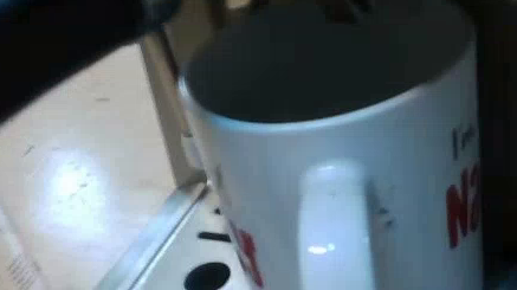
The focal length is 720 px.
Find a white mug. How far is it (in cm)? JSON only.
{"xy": [335, 131], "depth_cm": 16.7}
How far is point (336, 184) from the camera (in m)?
0.17
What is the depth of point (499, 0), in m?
0.22
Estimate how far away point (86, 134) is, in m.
0.50
